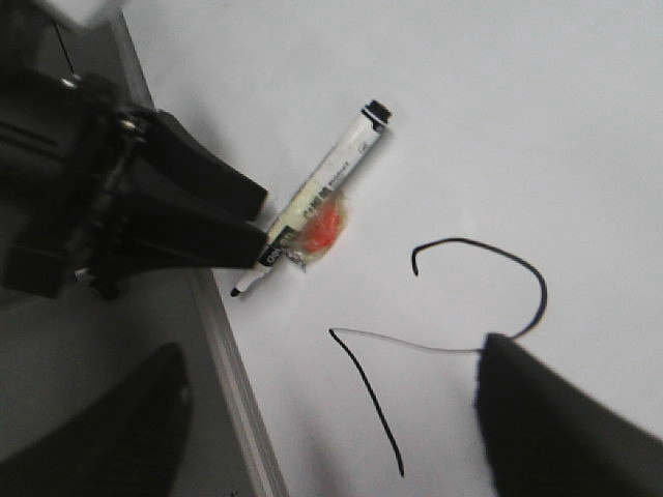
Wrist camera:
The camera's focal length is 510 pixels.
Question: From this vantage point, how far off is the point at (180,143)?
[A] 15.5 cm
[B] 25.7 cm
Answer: B

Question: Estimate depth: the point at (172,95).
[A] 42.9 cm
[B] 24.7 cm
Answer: A

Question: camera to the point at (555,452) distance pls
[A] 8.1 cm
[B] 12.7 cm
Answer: A

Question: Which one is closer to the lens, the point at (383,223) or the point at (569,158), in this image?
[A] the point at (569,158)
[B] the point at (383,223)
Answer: A

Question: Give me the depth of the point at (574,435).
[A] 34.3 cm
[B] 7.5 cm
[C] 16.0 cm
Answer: B

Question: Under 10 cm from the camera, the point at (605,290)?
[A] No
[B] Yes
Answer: A

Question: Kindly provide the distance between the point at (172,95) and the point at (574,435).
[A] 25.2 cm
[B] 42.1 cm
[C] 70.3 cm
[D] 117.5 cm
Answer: B

